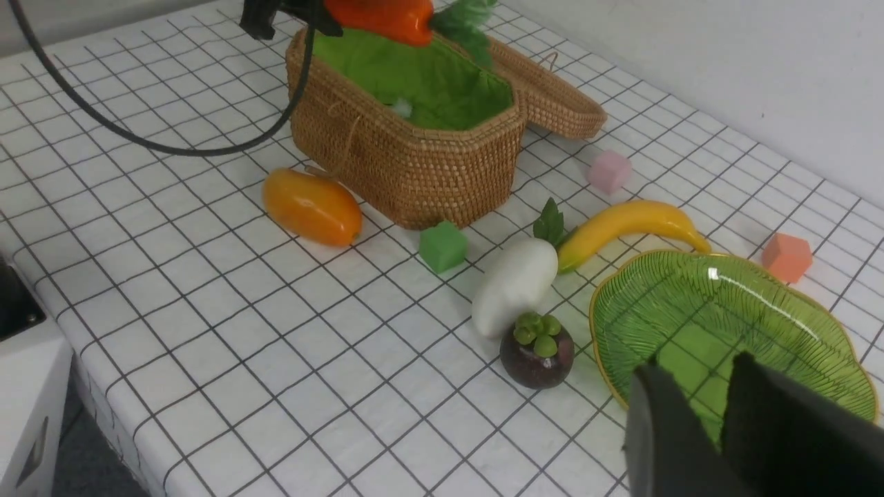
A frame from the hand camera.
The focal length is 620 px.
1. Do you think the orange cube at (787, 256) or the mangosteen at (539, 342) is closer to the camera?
mangosteen
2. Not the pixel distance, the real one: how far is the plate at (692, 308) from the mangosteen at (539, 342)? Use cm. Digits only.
21.6
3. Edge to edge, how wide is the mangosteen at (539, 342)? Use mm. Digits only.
62
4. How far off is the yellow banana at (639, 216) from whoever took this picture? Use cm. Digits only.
69.8
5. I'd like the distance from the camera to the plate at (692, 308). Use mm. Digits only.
650
